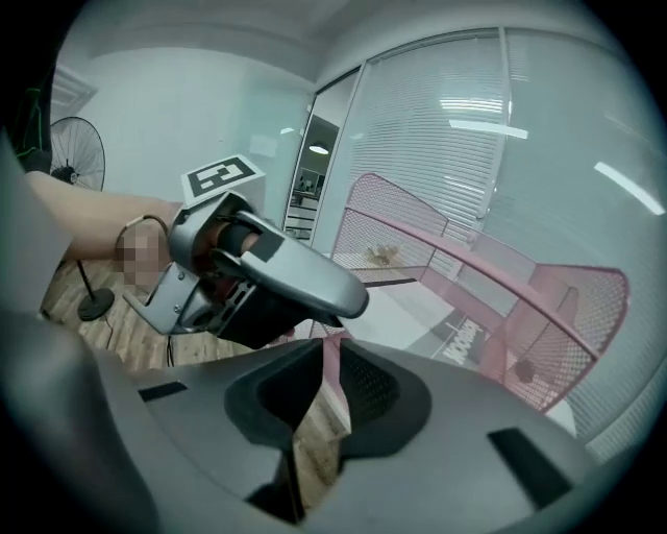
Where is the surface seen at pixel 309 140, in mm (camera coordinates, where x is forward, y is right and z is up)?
(1722, -326, 1600)

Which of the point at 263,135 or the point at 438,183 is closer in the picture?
the point at 438,183

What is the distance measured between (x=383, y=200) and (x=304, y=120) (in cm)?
218.1

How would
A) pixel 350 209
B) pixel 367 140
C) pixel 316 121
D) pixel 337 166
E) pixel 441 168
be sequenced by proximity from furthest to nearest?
pixel 316 121
pixel 337 166
pixel 367 140
pixel 441 168
pixel 350 209

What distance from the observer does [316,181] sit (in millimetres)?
2115

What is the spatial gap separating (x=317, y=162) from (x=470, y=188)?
1.997 metres

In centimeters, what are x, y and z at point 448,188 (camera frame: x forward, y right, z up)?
(54.7, 48.9, 32.2)

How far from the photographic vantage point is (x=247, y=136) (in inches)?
51.14

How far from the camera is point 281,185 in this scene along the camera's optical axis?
178.1cm

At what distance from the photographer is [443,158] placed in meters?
0.542

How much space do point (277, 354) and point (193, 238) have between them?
0.344 feet

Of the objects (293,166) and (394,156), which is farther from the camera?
(293,166)

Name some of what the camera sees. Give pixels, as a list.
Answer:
- lettered cover (459, 337)

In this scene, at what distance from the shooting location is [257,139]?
1.373 meters

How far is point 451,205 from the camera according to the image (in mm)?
546

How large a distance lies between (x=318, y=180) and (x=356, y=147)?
50.62 inches

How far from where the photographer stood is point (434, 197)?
60.4cm

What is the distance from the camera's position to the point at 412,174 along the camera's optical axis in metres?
0.678
